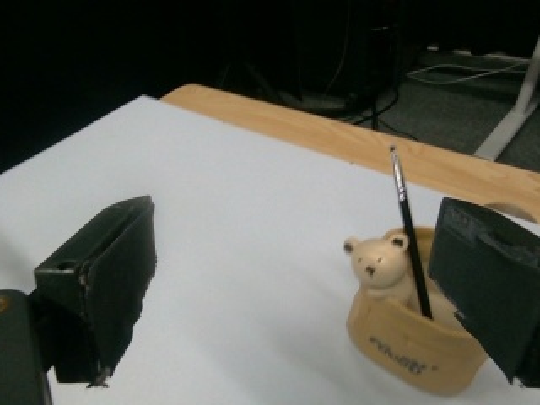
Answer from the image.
<question>Please tell me the depth of the spot at pixel (41, 39) as seen from the camera. No need to be exact. Tell me briefly.</question>
<answer>95 cm from the camera.</answer>
<question>Of the spot at pixel (363, 142) and the spot at pixel (179, 59), which sits deeper in the scene? Tell me briefly.</question>
<answer>That's the spot at pixel (179, 59).</answer>
<question>Determine whether the spot at pixel (316, 159) or the spot at pixel (257, 118) is closer to the camera. Tell me briefly.</question>
<answer>The spot at pixel (316, 159) is closer.</answer>
<question>how far away is the spot at pixel (130, 139) from the camera in this shot
No need to be exact. Tell me briefly.</question>
<answer>Its depth is about 51 cm.</answer>
<question>Next, the distance between the spot at pixel (130, 139) and the spot at pixel (179, 59). No need to be exact. Tell me briefly.</question>
<answer>Roughly 97 cm.</answer>
